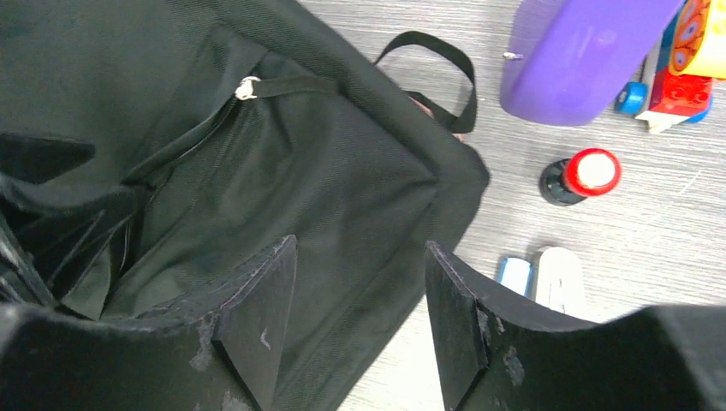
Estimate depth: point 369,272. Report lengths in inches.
Roughly 9.1 inches from the viewpoint.
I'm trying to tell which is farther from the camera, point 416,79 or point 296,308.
Point 416,79, it's more distant.
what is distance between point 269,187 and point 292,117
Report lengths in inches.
The distance is about 1.7 inches.
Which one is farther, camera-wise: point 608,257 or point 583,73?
The more distant is point 608,257.
